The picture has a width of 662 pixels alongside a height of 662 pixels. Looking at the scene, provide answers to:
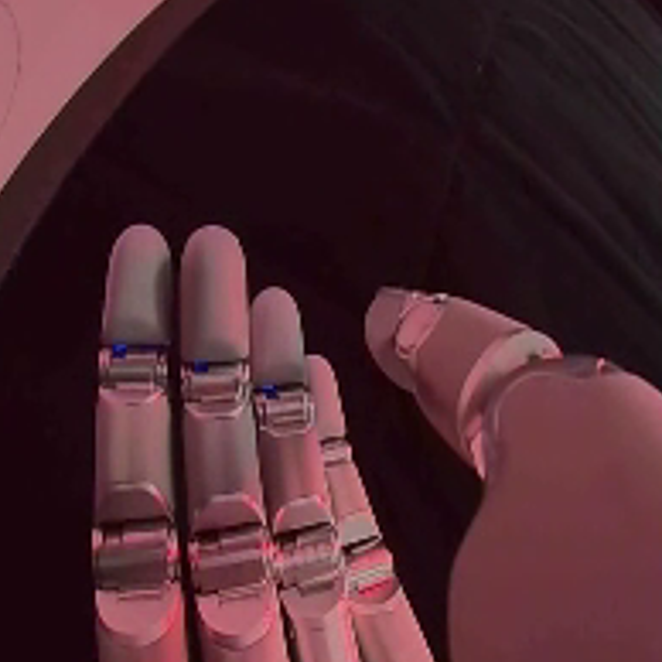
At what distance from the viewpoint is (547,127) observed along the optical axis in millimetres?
1097

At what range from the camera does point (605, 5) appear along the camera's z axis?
1.68 metres

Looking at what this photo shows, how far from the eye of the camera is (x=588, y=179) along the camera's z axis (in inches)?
43.87

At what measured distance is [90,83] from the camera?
23.7 cm

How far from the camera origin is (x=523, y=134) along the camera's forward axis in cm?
103.8

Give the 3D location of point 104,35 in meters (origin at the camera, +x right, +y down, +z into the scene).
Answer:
(-0.127, -0.129, 0.228)

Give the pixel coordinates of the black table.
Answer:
(438, 114)

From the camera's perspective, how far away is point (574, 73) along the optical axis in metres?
1.29

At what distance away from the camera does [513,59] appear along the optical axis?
1137 millimetres

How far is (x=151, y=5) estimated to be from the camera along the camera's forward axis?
256mm
